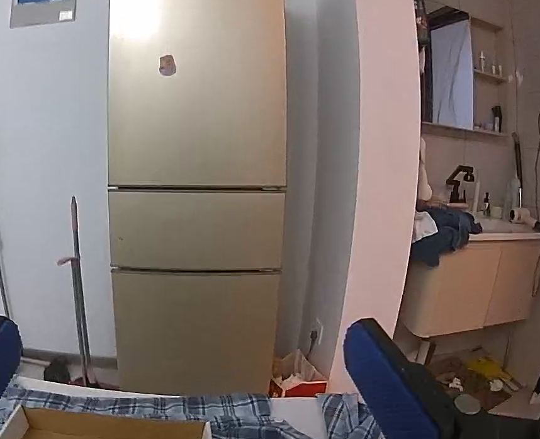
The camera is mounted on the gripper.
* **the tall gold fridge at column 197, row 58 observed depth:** 103 centimeters
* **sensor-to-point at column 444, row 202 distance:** 154 centimeters
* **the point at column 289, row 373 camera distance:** 152 centimeters
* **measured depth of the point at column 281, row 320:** 180 centimeters
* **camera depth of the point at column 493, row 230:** 146 centimeters
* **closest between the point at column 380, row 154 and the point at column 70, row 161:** the point at column 380, row 154
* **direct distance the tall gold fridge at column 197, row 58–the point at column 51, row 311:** 137 centimeters
